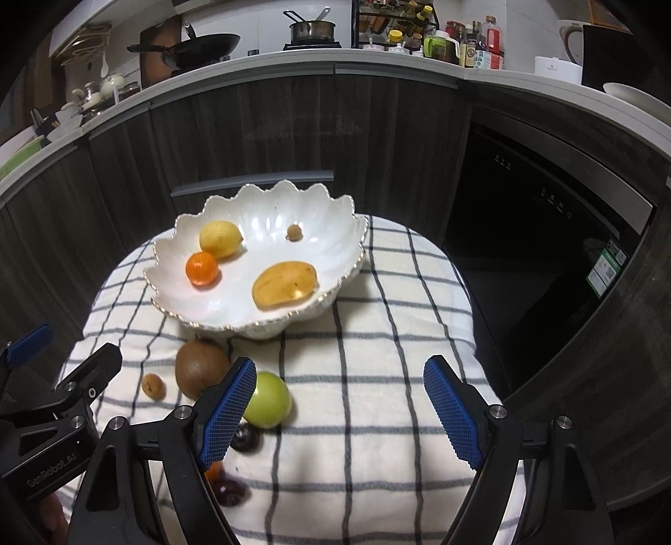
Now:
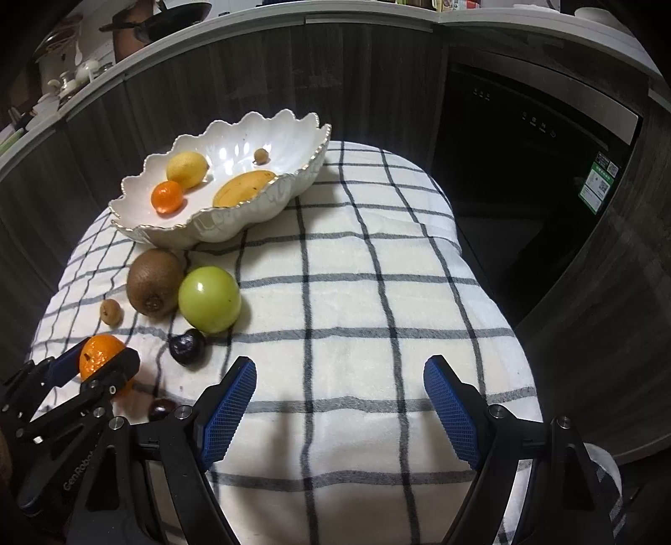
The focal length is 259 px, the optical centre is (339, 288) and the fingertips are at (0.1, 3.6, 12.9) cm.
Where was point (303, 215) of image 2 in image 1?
[338, 309]
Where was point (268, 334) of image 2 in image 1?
[314, 429]
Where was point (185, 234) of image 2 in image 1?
[234, 334]
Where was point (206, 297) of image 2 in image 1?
[262, 402]
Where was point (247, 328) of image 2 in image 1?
[294, 422]
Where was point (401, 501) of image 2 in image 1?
out of view
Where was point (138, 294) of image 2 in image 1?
[192, 388]
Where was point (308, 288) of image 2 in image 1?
[347, 389]
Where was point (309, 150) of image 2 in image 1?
[344, 238]
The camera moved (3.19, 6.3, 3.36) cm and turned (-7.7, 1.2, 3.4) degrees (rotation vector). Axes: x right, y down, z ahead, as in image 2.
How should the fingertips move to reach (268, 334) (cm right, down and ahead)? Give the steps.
Match in image 1: (314, 429)
Lens distortion: too large to triangulate
Estimated depth ≈ 18.4 cm
Right of the camera ≈ -5.2 cm
Down from the camera ≈ 3.4 cm
From the fingertips = (right, down, depth) − fingertips = (-5.2, 3.4, 18.4) − (0.1, 3.6, 12.9) = (-5.3, -0.2, 5.5) cm
Between the fingers? no
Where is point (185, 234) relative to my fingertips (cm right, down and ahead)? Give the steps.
Match in image 1: (234, 334)
Lens distortion: too large to triangulate
Estimated depth ≈ 18.7 cm
Right of the camera ≈ -13.0 cm
Down from the camera ≈ -4.6 cm
From the fingertips = (right, down, depth) − fingertips = (-13.0, -4.6, 18.7) − (0.1, 3.6, 12.9) = (-13.1, -8.2, 5.8) cm
Between the fingers? no
